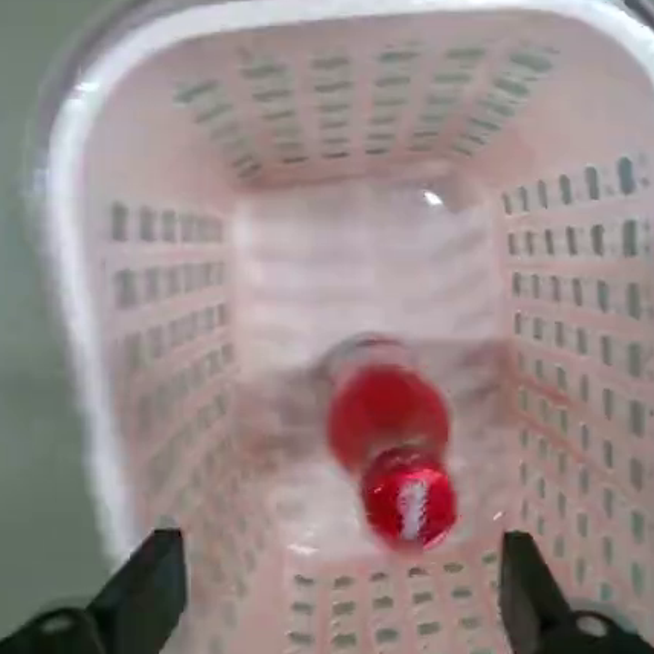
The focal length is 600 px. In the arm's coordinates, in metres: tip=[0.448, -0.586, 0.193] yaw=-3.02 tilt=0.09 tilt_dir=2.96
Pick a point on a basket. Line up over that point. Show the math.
Basket: at (457, 168)
Going straight down, the gripper lands at: (343, 475)
Error right in the image ≈ 0.068 m
Error up in the image ≈ 0.125 m
Image right, in the arm's axes = (cos(yaw), sin(yaw)) = (cos(-3.02), sin(-3.02)) = (-0.993, -0.121)
Image up, in the arm's axes = (-sin(yaw), cos(yaw)) = (0.121, -0.993)
Move = error right × image right + error up × image up = 0.068 × (-0.993, -0.121) + 0.125 × (0.121, -0.993) = (-0.052, -0.132) m
New position = tip + move = (0.448, -0.586) + (-0.052, -0.132) = (0.396, -0.718) m
Distance to move = √((-0.052)² + (-0.132)²) = 0.142 m
Already lined up (within 0.02 m)? 0.142 ≥ 0.02, so no
